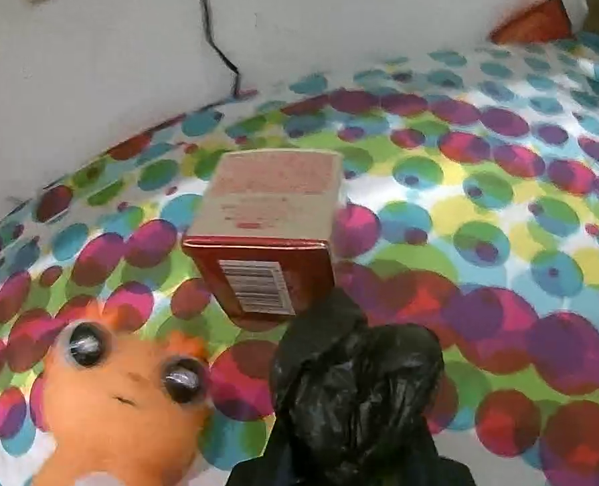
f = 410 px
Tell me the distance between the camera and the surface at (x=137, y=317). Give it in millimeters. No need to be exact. 160
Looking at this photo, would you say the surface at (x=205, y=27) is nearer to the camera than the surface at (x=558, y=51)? Yep.
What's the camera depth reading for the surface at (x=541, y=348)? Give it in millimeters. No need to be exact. 125
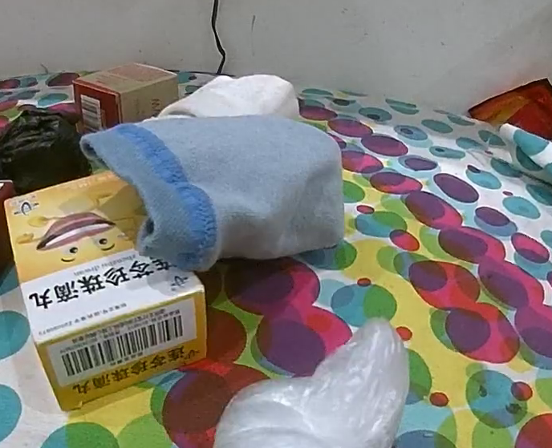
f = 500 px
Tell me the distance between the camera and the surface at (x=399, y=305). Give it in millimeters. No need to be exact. 181
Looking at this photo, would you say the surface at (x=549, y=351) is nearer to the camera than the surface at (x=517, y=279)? Yep.
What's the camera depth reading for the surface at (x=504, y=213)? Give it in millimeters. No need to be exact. 254
